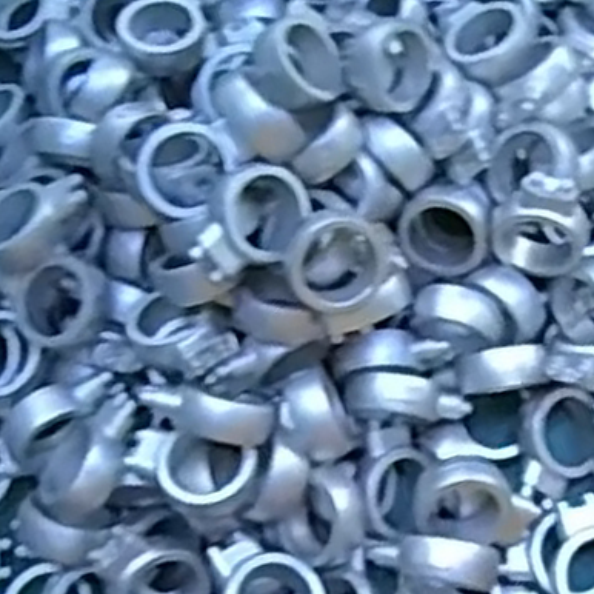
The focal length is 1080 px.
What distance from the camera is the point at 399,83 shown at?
0.30m

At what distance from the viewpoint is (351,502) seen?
29.5cm

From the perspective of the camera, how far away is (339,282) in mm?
292

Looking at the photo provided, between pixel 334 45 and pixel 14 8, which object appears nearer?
pixel 334 45

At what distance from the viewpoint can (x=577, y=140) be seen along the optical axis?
0.31 metres

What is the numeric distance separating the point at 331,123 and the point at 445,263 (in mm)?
56

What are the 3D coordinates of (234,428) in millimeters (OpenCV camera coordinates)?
(-16, 34, 288)

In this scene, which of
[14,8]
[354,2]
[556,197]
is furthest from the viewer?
[14,8]

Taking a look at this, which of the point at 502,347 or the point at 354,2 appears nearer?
the point at 502,347

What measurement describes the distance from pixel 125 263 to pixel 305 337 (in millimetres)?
62

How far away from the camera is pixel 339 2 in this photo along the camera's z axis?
0.34 meters

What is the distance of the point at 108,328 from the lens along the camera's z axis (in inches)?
12.33

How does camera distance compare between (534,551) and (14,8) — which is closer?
(534,551)

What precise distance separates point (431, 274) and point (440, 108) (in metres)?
0.05

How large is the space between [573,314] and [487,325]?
0.03 m

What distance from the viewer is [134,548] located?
29.4 centimetres

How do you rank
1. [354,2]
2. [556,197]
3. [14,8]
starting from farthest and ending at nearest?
[14,8]
[354,2]
[556,197]

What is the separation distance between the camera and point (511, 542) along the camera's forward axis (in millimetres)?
307

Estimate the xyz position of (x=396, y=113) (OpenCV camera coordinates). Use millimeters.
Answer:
(27, -51, 297)

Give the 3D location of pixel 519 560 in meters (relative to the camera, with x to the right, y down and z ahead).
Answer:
(0.062, 0.074, 0.306)

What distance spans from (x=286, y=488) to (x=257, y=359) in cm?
3.5

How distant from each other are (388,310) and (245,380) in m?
0.04

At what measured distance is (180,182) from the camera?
0.30 m
